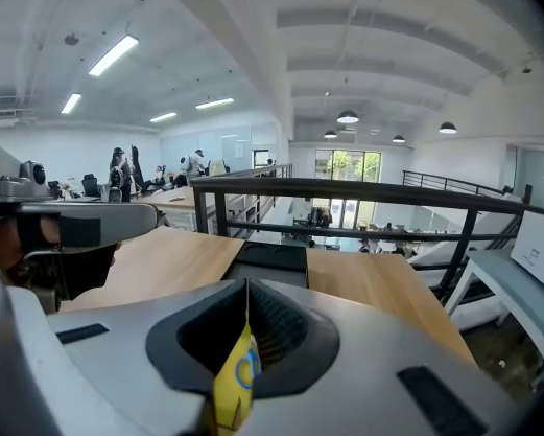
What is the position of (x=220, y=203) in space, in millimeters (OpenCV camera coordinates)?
(-252, -71, 752)

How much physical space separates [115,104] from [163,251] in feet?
21.147

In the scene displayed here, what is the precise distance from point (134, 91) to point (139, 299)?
19.092 feet

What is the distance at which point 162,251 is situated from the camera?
52.2cm

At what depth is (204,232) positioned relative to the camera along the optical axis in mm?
826

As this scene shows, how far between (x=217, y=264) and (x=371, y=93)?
5.765m

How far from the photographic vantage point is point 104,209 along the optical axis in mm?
68

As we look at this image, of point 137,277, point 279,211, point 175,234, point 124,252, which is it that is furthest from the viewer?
point 279,211

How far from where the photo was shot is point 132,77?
2.116m

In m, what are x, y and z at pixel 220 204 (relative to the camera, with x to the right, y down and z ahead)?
(-0.253, -0.066, 0.754)

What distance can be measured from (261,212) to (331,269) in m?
1.765

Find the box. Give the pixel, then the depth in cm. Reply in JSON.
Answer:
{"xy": [275, 259], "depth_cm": 42.7}

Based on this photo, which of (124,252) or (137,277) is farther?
(124,252)

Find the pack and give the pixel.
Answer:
[232,386]

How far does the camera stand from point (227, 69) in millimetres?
2877

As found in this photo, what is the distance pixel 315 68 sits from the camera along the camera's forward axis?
276.6 centimetres

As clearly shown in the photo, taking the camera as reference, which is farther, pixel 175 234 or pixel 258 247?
pixel 175 234

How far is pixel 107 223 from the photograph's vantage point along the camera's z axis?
0.229ft

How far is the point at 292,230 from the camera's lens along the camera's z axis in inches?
30.47
